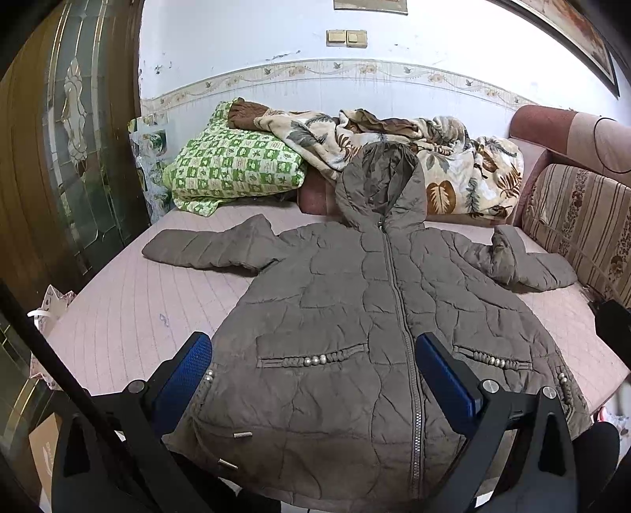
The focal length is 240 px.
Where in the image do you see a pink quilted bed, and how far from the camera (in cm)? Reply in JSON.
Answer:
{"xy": [130, 316], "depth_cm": 36.5}

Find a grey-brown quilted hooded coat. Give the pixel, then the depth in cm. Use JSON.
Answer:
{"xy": [355, 316], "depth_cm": 33.6}

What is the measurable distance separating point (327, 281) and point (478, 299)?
27.5cm

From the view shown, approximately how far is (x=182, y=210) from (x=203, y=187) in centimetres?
15.7

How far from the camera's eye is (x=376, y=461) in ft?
0.562

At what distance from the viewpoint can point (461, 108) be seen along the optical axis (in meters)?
0.769

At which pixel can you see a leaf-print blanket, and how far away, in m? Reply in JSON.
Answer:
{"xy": [441, 172], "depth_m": 0.680}

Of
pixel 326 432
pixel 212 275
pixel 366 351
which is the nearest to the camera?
pixel 326 432

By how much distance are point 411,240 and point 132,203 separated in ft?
3.952

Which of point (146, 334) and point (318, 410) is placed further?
point (146, 334)

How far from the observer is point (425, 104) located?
2.619 feet

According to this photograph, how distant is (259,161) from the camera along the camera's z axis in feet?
2.189

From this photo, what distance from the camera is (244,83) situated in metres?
0.830

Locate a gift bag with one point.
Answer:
[51, 303]

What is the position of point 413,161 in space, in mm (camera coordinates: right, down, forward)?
(284, -291, 610)

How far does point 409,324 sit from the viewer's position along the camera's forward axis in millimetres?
319

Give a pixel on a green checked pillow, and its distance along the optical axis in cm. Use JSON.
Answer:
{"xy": [232, 165], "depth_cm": 68.4}

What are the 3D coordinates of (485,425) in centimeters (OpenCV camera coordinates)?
(4.9, 4.6, 4.4)

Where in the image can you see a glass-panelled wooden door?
[70,158]

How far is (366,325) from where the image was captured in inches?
12.59

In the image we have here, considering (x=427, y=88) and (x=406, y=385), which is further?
(x=427, y=88)

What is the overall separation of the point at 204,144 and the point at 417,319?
0.846 metres

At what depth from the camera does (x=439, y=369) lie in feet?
0.268
